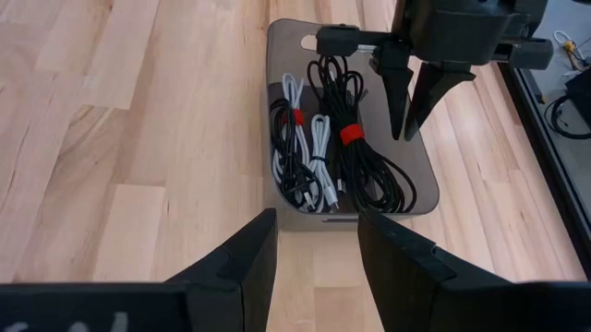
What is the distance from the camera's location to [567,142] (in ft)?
6.090

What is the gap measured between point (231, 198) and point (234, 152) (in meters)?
0.049

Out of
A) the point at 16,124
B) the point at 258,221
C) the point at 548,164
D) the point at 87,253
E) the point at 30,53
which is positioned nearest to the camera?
the point at 258,221

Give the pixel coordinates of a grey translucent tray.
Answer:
[305,219]

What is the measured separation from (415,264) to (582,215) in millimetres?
453

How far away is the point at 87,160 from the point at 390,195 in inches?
10.61

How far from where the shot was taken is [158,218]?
0.258 meters

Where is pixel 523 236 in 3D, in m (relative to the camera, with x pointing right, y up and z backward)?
(0.274, -0.080, -0.356)

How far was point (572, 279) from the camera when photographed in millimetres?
348

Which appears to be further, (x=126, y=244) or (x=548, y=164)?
(x=548, y=164)

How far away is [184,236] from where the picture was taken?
0.257m

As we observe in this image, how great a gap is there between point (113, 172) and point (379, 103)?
27.8 centimetres

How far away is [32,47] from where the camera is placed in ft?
0.965

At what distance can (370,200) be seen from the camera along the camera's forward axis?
267mm

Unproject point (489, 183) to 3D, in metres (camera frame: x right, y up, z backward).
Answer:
(0.249, -0.017, -0.378)

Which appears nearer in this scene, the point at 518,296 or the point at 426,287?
the point at 518,296

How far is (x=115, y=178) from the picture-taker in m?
0.262

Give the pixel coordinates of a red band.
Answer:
(349,136)

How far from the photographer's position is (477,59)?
19.8 centimetres
